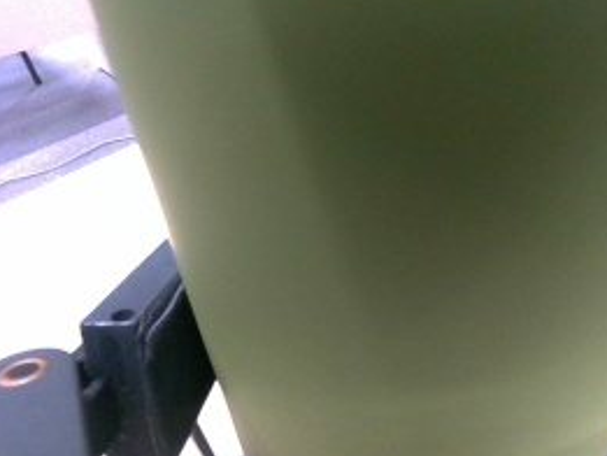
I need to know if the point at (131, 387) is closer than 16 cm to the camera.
yep
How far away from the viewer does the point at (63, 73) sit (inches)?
Close to 81.5 in.
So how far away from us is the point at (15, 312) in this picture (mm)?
About 263 mm.
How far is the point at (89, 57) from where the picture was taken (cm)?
Around 216.5 cm.
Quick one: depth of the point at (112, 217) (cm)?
31.2 cm or so.
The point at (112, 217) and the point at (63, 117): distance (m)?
Roughly 1.684 m.
